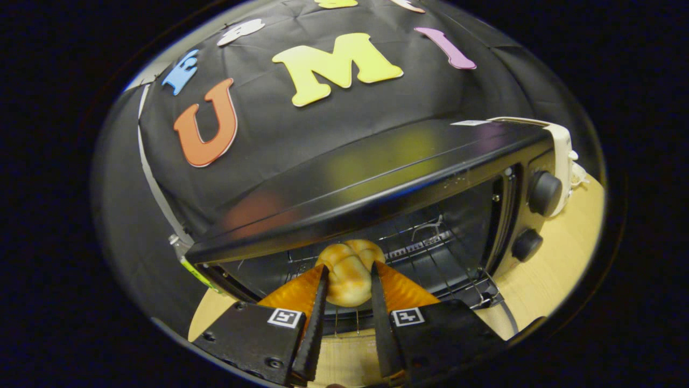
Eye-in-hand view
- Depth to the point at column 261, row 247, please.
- Close to 8.2 cm.
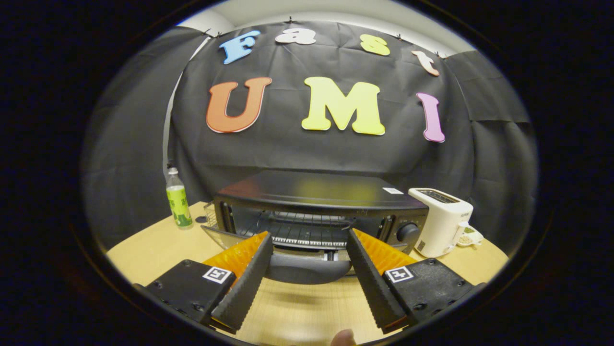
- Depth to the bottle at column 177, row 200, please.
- Close to 31.8 cm.
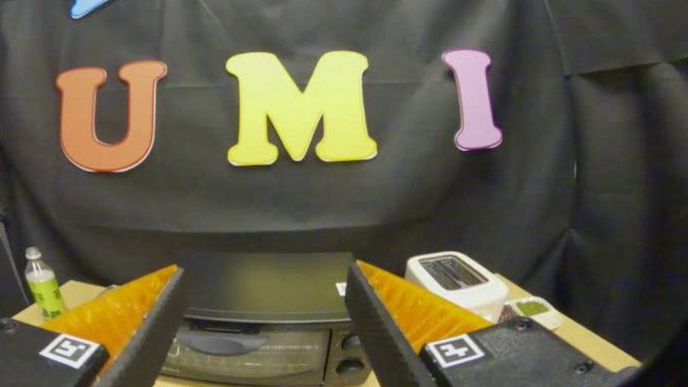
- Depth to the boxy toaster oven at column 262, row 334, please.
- Close to 35.1 cm.
